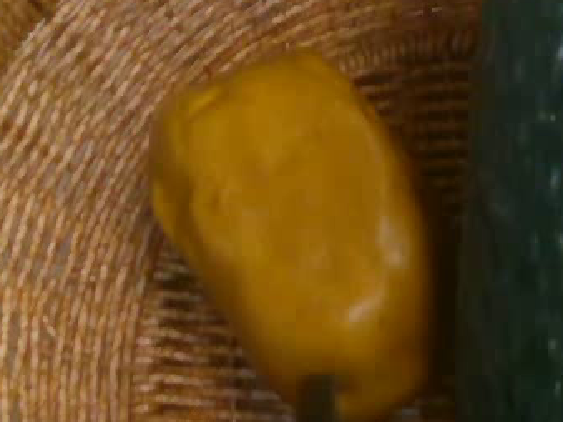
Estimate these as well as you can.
Please estimate how far the yellow pepper at 298,226 lies from point 249,198. [m] Leave out the unit. 0.013
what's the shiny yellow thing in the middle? It looks like a yellow bell pepper.
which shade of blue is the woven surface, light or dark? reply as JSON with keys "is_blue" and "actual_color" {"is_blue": false, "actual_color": "tan-brown"}
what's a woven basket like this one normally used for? holding or carrying things, like produce
